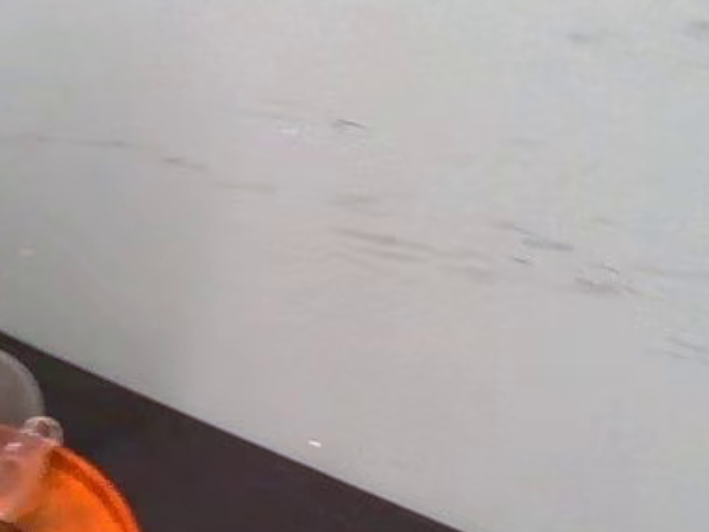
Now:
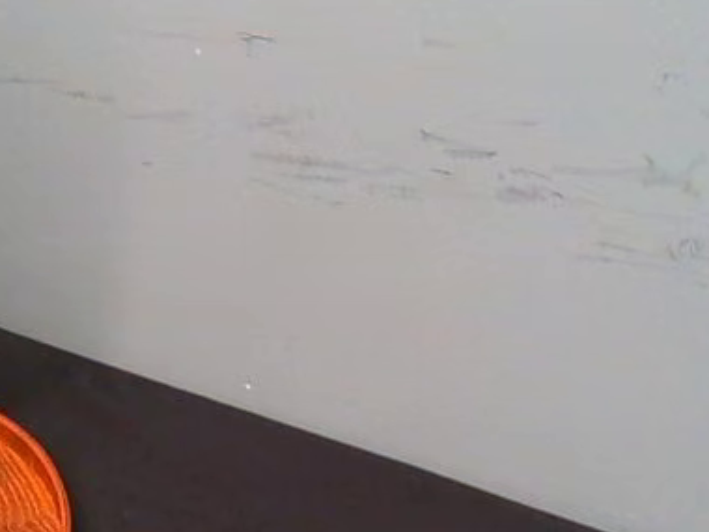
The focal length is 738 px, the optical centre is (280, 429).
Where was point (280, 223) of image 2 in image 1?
[358, 294]
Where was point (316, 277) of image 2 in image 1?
[389, 348]
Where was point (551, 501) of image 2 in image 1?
out of view
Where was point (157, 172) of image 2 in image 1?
[244, 238]
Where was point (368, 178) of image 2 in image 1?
[446, 260]
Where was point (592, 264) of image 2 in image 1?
[662, 358]
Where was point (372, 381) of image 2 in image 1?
[437, 451]
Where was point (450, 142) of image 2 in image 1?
[528, 233]
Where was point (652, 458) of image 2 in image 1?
out of view
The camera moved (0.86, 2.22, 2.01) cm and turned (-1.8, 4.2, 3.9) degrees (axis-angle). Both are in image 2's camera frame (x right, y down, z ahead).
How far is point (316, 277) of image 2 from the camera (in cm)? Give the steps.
In image 1: (389, 348)
Lens distortion: small
Without the rotation = (389, 348) rotated by (1.8, -4.2, -3.9) degrees = (328, 320)
Shift in y = 320 - 277 = 43 px
Pixels from centre = 320 - 429 = -109 px
Depth = (focal length * move down - pixels from centre * move ahead) / shift = (738 * 2.22 - (-109) * 2.01) / 43 = (1638.36 - (-219.09)) / 43 = 1857.45 / 43 = 43.2 cm
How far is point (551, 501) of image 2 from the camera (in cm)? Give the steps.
In image 1: out of view, so can't triangulate
Depth by eye ≈ 41.9 cm
